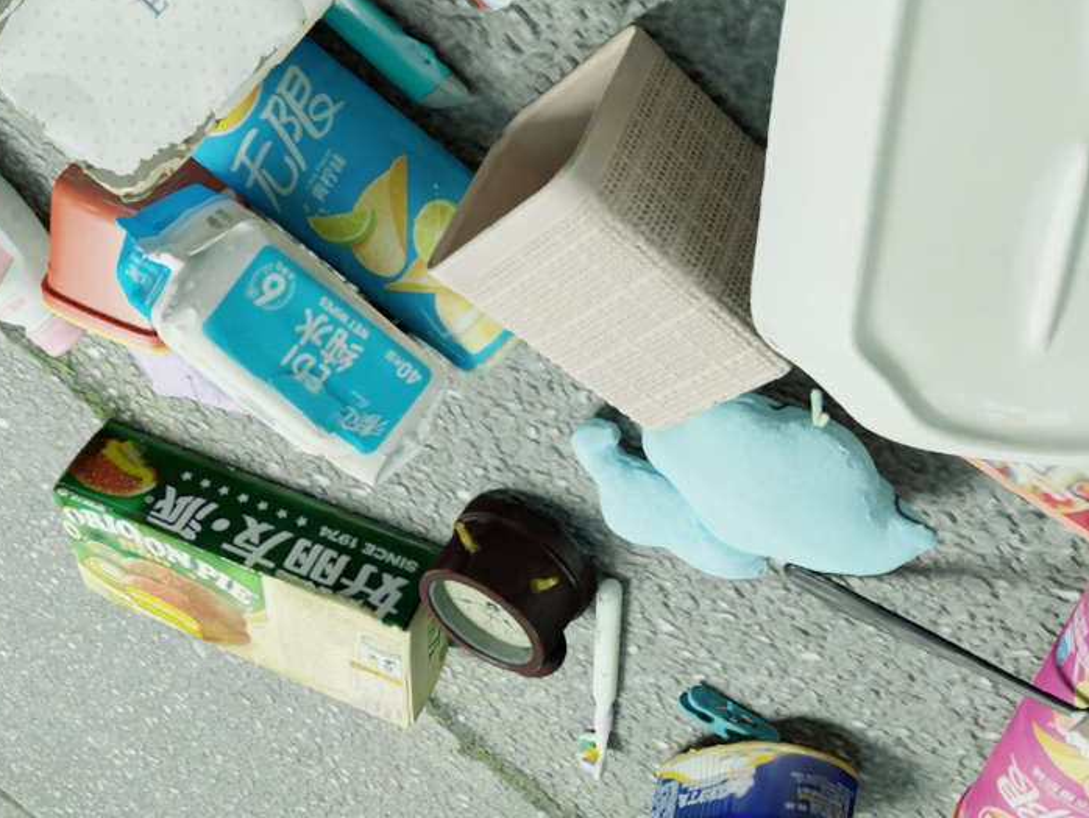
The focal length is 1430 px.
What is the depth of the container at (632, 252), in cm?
52.1
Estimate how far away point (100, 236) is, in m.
0.613
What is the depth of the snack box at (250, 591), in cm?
86.7
